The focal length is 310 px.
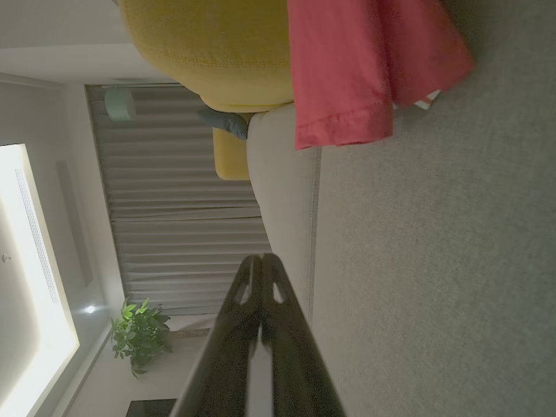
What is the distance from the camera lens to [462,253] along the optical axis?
0.511 feet

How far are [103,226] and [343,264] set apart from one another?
13.389ft

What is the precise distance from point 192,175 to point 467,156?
3.94 m

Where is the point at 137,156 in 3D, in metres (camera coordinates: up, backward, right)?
(0.629, -3.752, -1.705)

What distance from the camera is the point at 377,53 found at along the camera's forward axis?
15.2cm

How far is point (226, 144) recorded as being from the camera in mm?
2872

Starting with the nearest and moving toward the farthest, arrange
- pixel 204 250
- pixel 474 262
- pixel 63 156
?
pixel 474 262 → pixel 63 156 → pixel 204 250

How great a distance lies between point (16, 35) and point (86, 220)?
2.52 m

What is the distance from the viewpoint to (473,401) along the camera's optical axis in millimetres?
147

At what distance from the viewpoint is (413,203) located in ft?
0.64

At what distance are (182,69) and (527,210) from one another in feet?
1.75

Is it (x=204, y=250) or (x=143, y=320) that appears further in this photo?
(x=204, y=250)

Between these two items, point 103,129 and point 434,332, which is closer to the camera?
point 434,332

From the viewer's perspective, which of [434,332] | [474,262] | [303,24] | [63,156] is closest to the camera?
[474,262]

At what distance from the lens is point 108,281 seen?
152.66 inches

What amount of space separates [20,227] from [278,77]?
2915 mm

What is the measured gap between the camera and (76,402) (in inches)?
107.32

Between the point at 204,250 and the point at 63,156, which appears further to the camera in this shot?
the point at 204,250

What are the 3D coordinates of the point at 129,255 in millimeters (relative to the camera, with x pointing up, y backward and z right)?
(-633, -4026, -1998)

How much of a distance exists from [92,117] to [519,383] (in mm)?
4196

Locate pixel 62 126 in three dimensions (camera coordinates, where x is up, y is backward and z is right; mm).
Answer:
(915, -3368, -2393)

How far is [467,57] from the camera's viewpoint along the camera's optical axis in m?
0.14

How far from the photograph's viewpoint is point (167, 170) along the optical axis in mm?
3834
